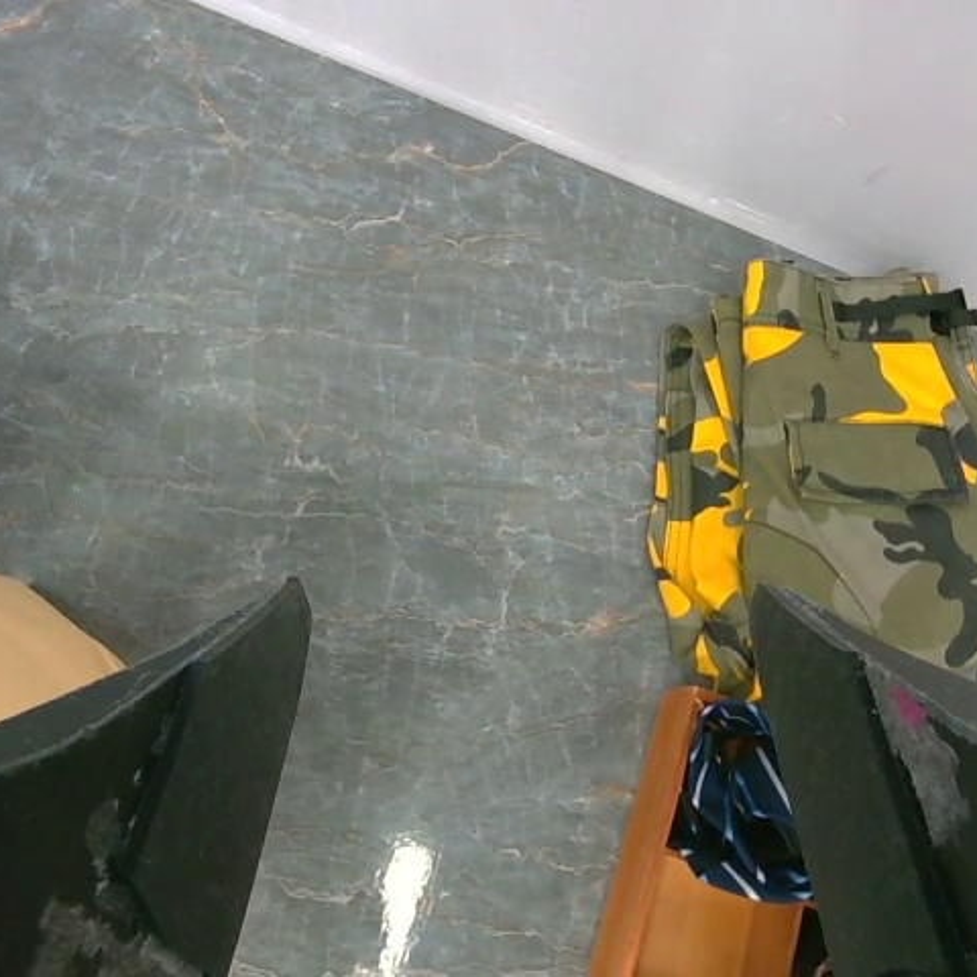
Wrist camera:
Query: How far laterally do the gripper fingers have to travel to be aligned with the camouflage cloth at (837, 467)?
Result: 0.202 metres right.
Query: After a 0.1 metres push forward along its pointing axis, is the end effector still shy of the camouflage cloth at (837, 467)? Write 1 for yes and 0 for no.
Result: 1
